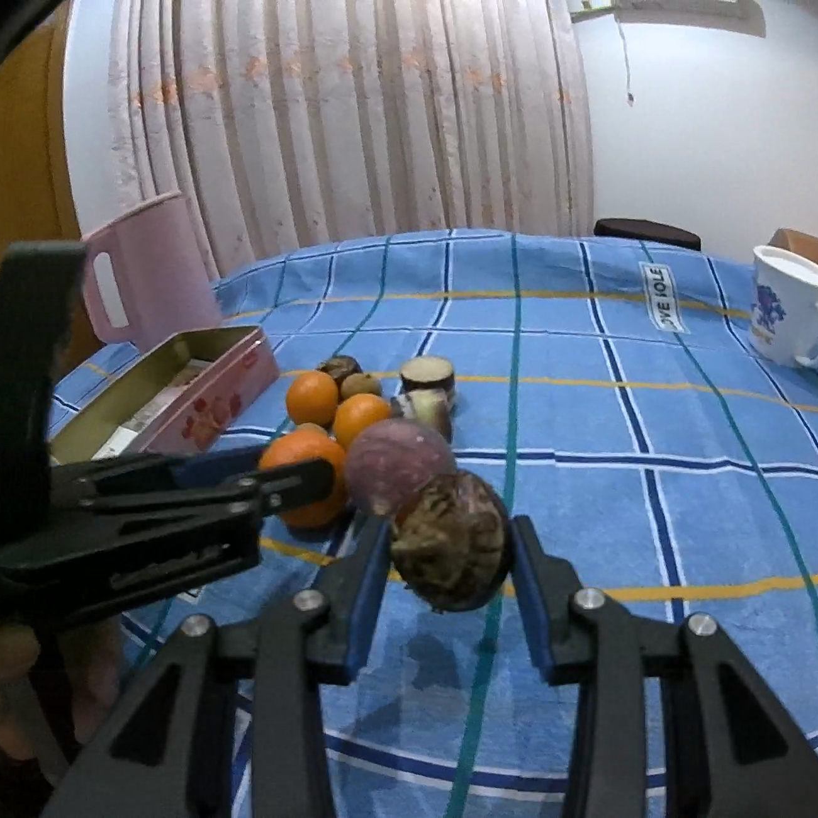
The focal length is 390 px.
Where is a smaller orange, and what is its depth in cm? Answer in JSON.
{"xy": [357, 413], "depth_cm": 20.7}
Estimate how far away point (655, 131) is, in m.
1.548
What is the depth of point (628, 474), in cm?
18.2
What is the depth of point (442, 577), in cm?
9.8
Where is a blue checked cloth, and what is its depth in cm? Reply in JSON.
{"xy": [696, 476], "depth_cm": 17.4}
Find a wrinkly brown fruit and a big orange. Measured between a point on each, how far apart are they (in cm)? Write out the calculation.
Wrinkly brown fruit: at (452, 555), depth ≈ 9.8 cm
Big orange: at (305, 444), depth ≈ 17.0 cm
Offset across the image ≈ 7.1 cm
Depth offset = 17.0 - 9.8 = 7.2 cm
Total distance = √(offset across the image² + depth offset²) = √(7.1² + 7.2²) = 10.1 cm
